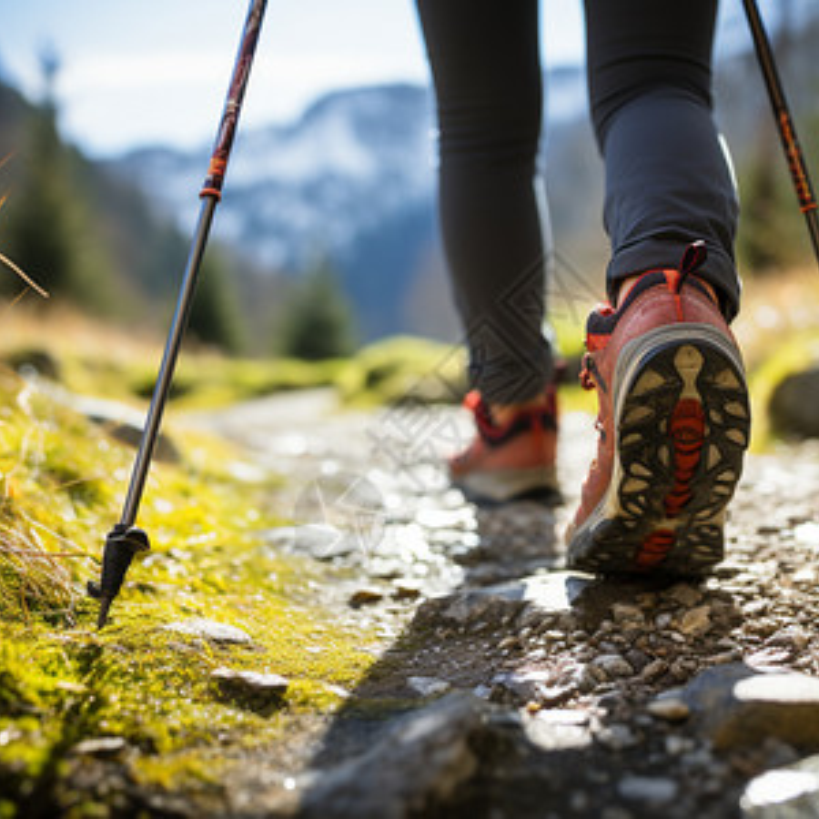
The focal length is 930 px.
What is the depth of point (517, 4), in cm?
86.5
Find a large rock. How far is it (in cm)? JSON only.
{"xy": [806, 713], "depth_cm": 52.9}
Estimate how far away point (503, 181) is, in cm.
94.6
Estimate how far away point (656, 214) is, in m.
0.689
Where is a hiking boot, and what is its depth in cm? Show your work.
Pixel: (662, 429)
Edges: (645, 571), (694, 244)
Span in the image = √((694 − 645)² + (571 − 244)²) = 331 px
True span ≈ 23.6 cm
Depth = focal length × true span / span in the image = 930 × 23.6 / 331 = 66.3 cm
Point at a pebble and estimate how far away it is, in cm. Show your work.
Pixel: (208, 631)
Edges: (162, 626), (252, 640)
Span in the image = √((252 − 162)² + (640 − 626)²) = 91 px
True span ≈ 6.7 cm
Depth = focal length × true span / span in the image = 930 × 6.7 / 91 = 68.5 cm
